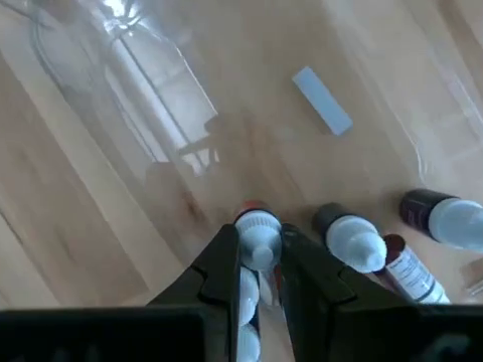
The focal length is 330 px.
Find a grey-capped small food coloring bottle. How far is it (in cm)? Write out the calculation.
Pixel: (462, 225)
Edge pixels: (451, 244), (463, 200)
Span in pixels = sqrt((463 - 451)^2 + (244 - 200)^2) = 46 px
Actual span ≈ 1.7 cm
Distance from the camera = focal length * actual span / span in pixels = 330 * 1.7 / 46 = 12.2 cm
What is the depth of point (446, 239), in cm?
12.2
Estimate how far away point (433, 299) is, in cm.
13.4
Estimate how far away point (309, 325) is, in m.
0.071
